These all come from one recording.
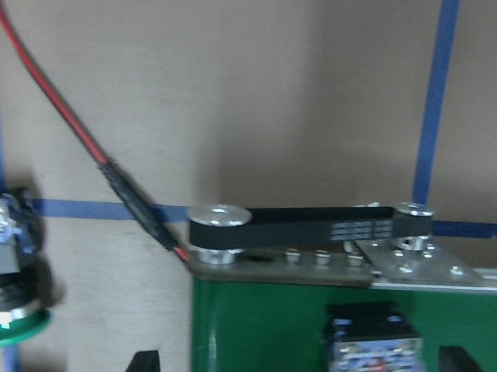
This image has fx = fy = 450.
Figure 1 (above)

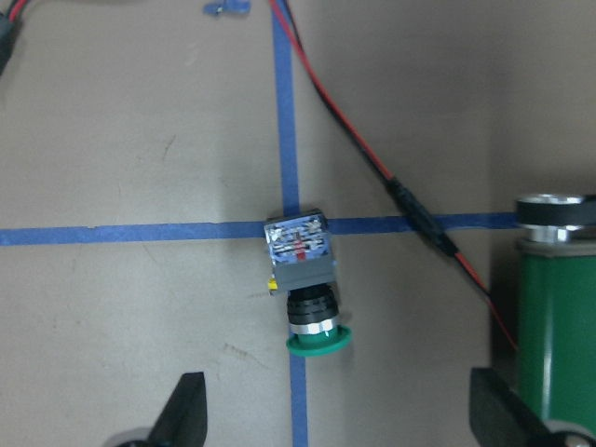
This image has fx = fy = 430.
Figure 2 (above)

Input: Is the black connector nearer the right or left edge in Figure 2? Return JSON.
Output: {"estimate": "right"}
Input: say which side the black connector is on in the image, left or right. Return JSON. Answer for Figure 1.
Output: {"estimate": "left"}
